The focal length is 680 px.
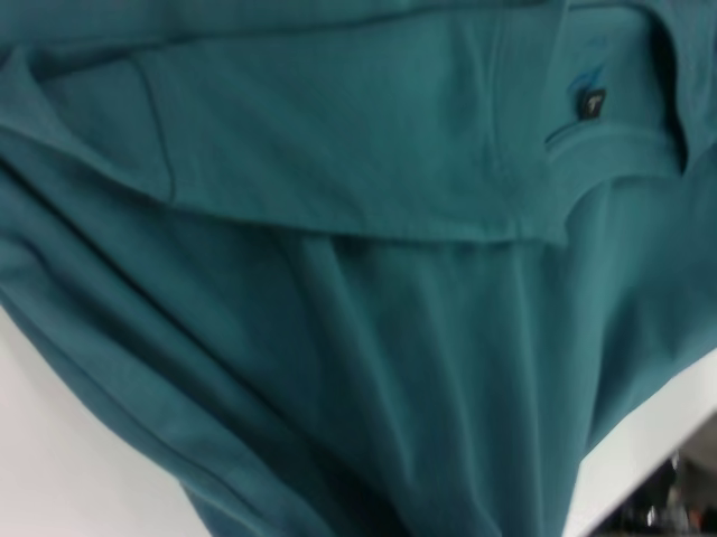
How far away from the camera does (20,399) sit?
0.178 metres

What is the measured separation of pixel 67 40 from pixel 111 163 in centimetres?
3.4

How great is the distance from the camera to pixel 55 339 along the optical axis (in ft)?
0.602

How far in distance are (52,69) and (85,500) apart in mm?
117

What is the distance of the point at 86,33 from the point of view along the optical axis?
7.43 inches

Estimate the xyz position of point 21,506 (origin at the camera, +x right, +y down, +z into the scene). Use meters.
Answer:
(-0.085, 0.060, 0.178)

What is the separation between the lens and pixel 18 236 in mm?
182

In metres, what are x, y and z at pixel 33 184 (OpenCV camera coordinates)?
(-0.085, -0.024, 0.185)

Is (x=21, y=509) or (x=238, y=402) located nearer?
(x=21, y=509)

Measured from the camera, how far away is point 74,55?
0.612 feet

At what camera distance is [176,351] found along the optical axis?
20.4 cm

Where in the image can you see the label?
[590,103]

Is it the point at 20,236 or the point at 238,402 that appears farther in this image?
the point at 238,402

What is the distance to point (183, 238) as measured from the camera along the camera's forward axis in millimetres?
208

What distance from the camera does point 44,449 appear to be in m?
0.182

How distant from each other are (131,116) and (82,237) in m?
0.037

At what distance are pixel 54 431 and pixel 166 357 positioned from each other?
35 mm
